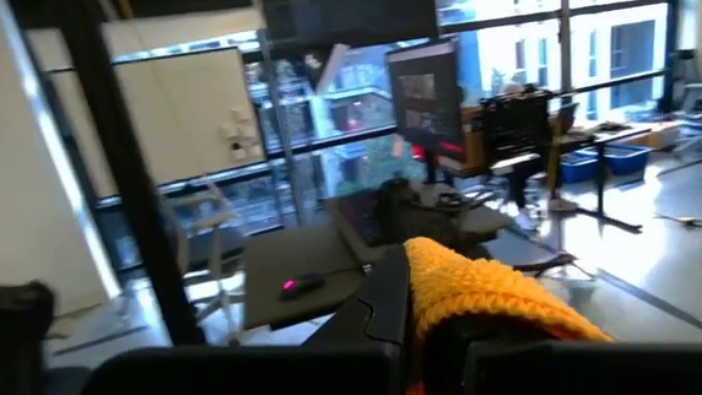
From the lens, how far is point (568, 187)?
12.971 ft

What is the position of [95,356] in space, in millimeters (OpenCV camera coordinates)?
(-1660, 1034, 2688)

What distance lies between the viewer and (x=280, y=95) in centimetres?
328.7

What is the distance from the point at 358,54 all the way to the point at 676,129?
11.677 feet

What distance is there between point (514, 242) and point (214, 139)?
2.51m

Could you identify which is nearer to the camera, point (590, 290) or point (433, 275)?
point (433, 275)

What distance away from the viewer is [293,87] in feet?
10.84

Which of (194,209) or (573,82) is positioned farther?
(573,82)

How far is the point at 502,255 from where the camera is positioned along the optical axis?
9.940ft

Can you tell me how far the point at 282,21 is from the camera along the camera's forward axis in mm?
3209

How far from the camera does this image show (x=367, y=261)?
1065 mm

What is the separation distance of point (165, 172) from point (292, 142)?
0.99 m

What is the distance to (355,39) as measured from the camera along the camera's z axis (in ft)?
11.06

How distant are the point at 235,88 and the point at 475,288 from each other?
3247 mm

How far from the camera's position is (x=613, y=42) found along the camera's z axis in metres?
4.18

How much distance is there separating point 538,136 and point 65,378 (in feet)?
8.80

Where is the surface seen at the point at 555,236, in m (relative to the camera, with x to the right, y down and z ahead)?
(1.653, 0.313, 3.127)

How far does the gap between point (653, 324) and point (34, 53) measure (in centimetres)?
432.7

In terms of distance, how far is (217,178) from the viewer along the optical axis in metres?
3.26

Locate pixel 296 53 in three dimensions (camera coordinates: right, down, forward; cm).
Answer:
(-43.8, -117.3, 326.9)

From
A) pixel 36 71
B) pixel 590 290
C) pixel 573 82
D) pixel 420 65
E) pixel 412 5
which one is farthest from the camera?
pixel 573 82

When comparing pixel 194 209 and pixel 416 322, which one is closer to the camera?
pixel 416 322

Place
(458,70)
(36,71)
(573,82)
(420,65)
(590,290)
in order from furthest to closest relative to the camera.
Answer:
1. (573,82)
2. (36,71)
3. (590,290)
4. (420,65)
5. (458,70)
